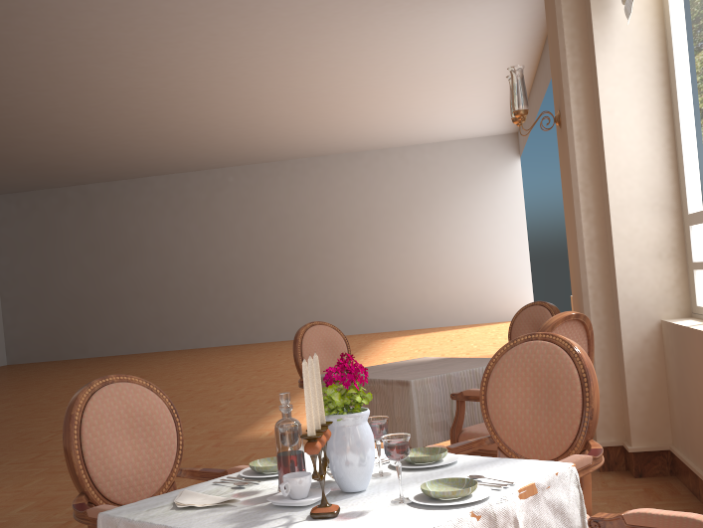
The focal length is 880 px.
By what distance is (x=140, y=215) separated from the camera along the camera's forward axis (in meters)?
20.2

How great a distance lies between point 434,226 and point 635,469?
14.8 metres

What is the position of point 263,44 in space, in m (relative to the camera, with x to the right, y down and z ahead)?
(-1.03, -2.55, 10.32)

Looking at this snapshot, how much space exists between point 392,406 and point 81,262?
17544 mm

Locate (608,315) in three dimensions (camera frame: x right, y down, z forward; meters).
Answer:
(1.37, 0.28, 4.72)

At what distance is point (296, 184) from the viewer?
64.5ft

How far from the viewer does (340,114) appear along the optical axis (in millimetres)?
15054

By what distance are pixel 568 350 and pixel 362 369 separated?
92 centimetres

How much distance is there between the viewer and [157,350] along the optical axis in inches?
790

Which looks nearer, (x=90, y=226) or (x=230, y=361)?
(x=230, y=361)

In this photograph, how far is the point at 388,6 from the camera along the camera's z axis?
30.8 feet

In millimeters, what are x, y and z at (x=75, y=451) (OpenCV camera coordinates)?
(-770, 523, 2428)

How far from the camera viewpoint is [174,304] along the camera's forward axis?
20.0 meters

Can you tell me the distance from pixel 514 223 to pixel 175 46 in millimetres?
10622

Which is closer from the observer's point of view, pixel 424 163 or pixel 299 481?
pixel 299 481

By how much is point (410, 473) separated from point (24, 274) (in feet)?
65.9

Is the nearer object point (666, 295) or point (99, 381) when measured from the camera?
point (99, 381)

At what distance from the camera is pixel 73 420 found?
8.05 feet

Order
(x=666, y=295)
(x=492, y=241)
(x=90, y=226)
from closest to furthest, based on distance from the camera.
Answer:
(x=666, y=295), (x=492, y=241), (x=90, y=226)

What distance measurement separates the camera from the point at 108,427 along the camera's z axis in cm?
252

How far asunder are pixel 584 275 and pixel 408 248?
47.8ft

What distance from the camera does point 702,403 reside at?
3.79 m

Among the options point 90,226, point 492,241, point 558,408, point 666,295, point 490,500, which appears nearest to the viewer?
point 490,500
